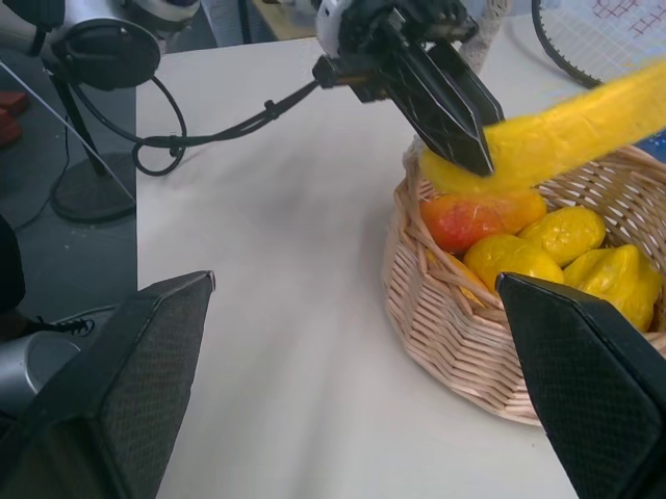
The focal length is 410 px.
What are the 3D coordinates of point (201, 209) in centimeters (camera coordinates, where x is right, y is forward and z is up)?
(-12.1, 39.7, 3.8)

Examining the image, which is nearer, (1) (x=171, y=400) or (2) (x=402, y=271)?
(1) (x=171, y=400)

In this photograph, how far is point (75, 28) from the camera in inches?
10.61

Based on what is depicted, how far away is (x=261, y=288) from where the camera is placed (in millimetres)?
332

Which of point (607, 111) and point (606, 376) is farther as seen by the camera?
point (607, 111)

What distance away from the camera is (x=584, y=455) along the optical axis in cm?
6.8

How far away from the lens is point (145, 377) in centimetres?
6.5

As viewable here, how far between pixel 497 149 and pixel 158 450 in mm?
156

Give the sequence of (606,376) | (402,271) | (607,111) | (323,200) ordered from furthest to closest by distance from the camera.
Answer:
(323,200) → (402,271) → (607,111) → (606,376)

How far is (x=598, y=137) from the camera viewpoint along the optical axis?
153mm

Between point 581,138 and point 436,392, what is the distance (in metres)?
0.184

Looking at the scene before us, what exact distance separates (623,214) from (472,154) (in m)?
0.231

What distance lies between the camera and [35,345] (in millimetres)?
352

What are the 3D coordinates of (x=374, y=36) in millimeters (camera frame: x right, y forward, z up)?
(21, 183, 95)

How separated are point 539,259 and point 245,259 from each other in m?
0.228

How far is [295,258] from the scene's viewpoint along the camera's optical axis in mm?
353

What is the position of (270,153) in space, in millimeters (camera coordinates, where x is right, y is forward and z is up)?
(-62, 452, 106)

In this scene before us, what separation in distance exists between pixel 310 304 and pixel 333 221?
3.62 inches

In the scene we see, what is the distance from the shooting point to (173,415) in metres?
0.076

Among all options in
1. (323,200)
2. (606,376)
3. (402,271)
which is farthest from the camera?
(323,200)

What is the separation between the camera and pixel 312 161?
1.444ft

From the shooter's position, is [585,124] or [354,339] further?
[354,339]

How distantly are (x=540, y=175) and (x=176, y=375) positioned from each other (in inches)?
6.06
